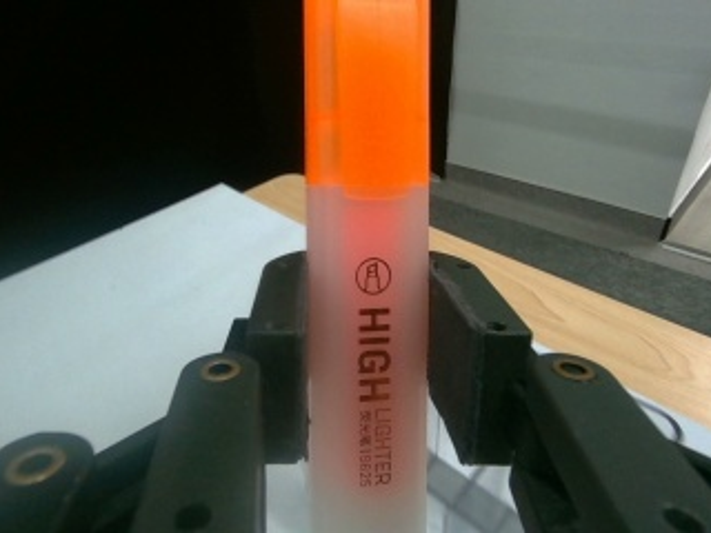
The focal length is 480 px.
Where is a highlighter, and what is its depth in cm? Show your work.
Position in the image: (365, 34)
Endpoints: (309, 266), (427, 266)
Apparent span = 427 - 309 = 118 px
True span: about 2.3 cm
Depth = focal length * true span / apparent span = 480 * 2.3 / 118 = 9.4 cm
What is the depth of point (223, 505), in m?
0.05
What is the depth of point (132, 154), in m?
1.14
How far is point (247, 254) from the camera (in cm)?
42.7
